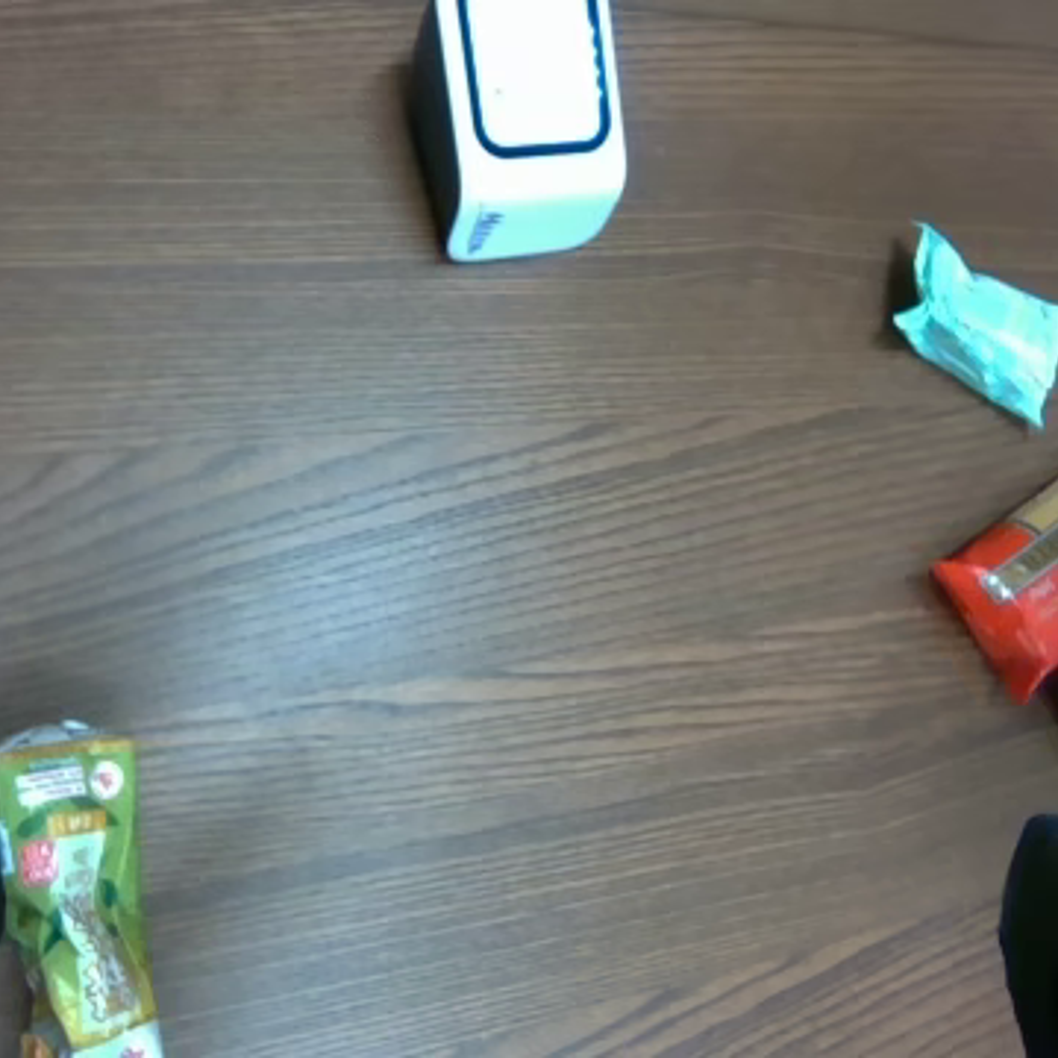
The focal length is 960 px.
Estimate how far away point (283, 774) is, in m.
0.425
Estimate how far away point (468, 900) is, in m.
0.438
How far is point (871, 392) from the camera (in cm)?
56.7
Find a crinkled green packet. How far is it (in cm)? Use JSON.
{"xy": [983, 327], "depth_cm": 56.8}
